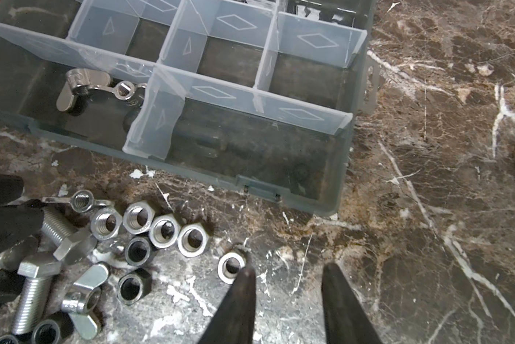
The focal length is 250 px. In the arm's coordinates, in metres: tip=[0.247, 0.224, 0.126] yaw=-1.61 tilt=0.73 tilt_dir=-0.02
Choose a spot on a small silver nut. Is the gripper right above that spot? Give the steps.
Small silver nut: pixel (193, 236)
Where the gripper would land: (290, 240)
Offset right in the picture ≈ -0.080 m
Offset up in the picture ≈ 0.003 m
Picture right, in the arm's axes = (cos(yaw), sin(yaw)) = (cos(-1.61), sin(-1.61)) = (-0.039, -0.999)
Picture up, in the arm's axes = (-sin(yaw), cos(yaw)) = (0.999, -0.039)
Move = offset right × picture right + offset up × picture up = -0.080 × (-0.039, -0.999) + 0.003 × (0.999, -0.039) = (0.006, 0.080) m
Goal = tip + move = (0.247, 0.224) + (0.006, 0.080) = (0.253, 0.304) m
Length of the move = √(0.006² + 0.080²) = 0.080 m
Lined up (within 0.02 m)? 0.080 ≥ 0.02, so no
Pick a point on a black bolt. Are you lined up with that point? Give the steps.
Black bolt: pixel (2, 290)
Where the gripper would land: (290, 240)
Offset right in the picture ≈ -0.211 m
Offset up in the picture ≈ -0.029 m
Picture right, in the arm's axes = (cos(yaw), sin(yaw)) = (cos(-1.61), sin(-1.61)) = (-0.039, -0.999)
Picture up, in the arm's axes = (-sin(yaw), cos(yaw)) = (0.999, -0.039)
Move = offset right × picture right + offset up × picture up = -0.211 × (-0.039, -0.999) + (-0.029) × (0.999, -0.039) = (-0.021, 0.212) m
Goal = tip + move = (0.247, 0.224) + (-0.021, 0.212) = (0.226, 0.436) m
Length of the move = √((-0.021)² + 0.212²) = 0.213 m
Lined up (within 0.02 m)? 0.213 ≥ 0.02, so no
